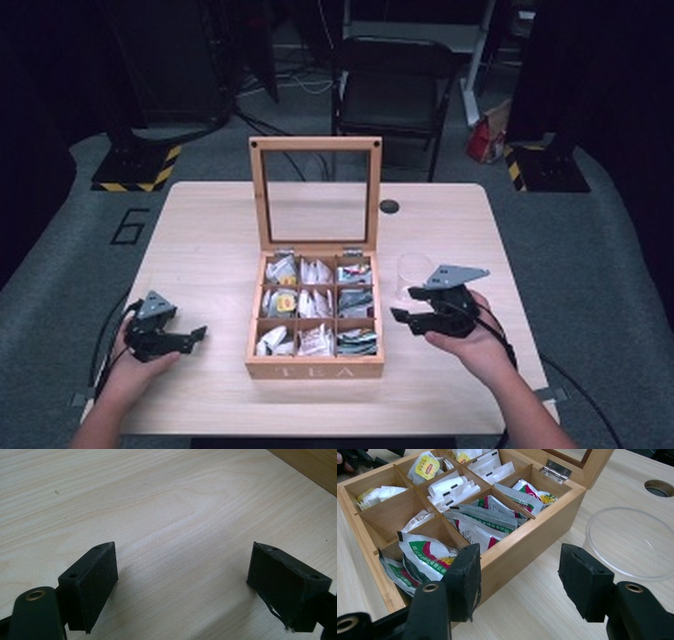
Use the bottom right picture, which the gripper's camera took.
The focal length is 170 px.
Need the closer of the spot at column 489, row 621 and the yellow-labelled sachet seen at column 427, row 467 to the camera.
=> spot at column 489, row 621
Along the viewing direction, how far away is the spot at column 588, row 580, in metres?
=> 0.07
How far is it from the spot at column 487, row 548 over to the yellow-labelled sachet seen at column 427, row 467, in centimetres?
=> 15
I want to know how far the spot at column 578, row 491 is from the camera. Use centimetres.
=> 20
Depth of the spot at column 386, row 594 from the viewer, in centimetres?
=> 14
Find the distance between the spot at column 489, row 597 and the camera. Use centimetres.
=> 20
